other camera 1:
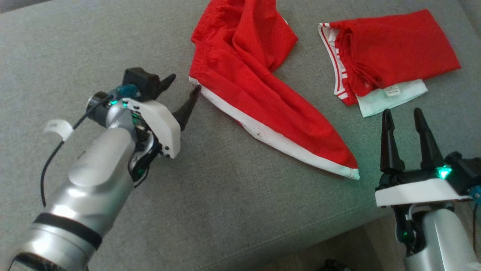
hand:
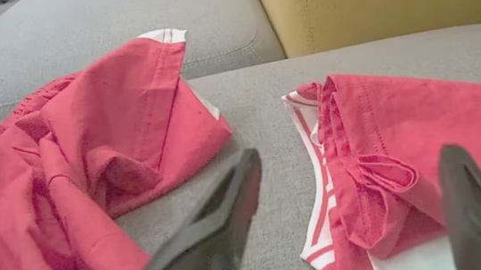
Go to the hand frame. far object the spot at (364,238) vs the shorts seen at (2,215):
The shorts seen at (2,215)
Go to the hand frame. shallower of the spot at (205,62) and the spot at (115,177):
The spot at (115,177)
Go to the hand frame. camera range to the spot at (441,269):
0.191m
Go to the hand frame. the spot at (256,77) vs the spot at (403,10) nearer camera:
The spot at (256,77)
